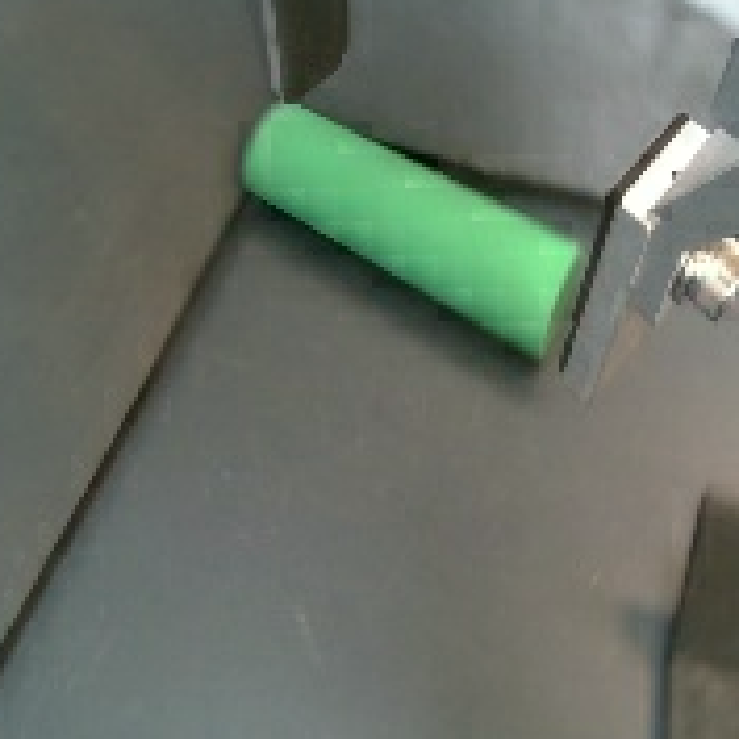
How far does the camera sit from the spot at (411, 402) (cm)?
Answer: around 26.3cm
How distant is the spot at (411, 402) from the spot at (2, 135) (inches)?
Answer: around 6.8in
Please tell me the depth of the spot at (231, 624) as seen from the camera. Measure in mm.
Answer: around 227mm
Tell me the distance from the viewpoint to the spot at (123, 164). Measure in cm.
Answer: around 27.4cm
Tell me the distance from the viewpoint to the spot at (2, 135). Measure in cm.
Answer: around 24.3cm
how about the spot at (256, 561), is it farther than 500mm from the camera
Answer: no
